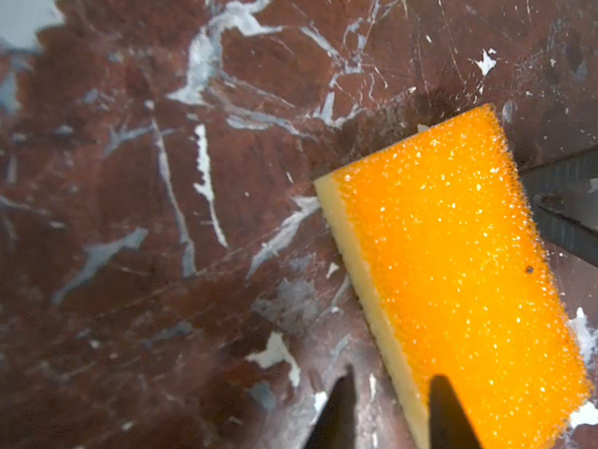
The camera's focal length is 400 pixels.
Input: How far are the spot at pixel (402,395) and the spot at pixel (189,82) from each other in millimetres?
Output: 107
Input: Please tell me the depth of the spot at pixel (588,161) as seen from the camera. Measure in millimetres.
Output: 127
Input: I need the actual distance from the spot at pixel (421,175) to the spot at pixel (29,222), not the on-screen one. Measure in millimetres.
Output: 98
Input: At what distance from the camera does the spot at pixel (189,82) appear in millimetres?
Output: 117
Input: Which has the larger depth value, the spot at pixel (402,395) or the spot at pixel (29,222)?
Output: spot at pixel (402,395)
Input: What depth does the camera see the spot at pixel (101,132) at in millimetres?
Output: 110
